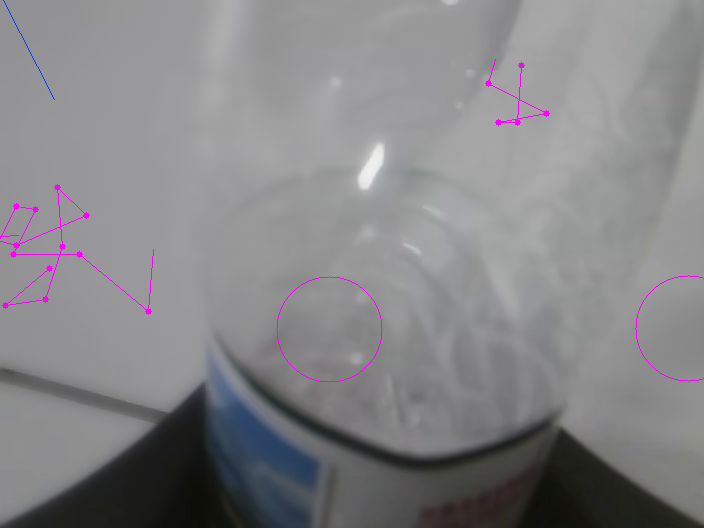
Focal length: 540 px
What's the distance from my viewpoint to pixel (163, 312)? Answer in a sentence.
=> From the viewpoint of this photo, pixel (163, 312) is 32.6 cm away.
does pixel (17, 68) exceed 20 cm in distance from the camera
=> Yes
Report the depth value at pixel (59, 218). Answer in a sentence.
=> Relative to the camera, pixel (59, 218) sits at a depth of 31.4 cm.
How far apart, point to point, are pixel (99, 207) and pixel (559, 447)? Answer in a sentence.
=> Pixel (99, 207) and pixel (559, 447) sit about 30.1 cm from each other.
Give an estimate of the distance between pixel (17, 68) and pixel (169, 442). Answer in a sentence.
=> The actual distance between pixel (17, 68) and pixel (169, 442) is close to 32.0 cm.
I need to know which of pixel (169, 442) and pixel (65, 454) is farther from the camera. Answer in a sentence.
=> Of pixel (169, 442) and pixel (65, 454), the one farther from the camera is pixel (65, 454).
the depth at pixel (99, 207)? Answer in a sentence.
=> The depth at pixel (99, 207) is 31.8 cm.
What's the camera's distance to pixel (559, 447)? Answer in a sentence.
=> Seen from the camera, pixel (559, 447) lies at a depth of 8.5 cm.
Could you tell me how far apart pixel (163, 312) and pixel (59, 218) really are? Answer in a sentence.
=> From pixel (163, 312) to pixel (59, 218) it is 7.9 cm.
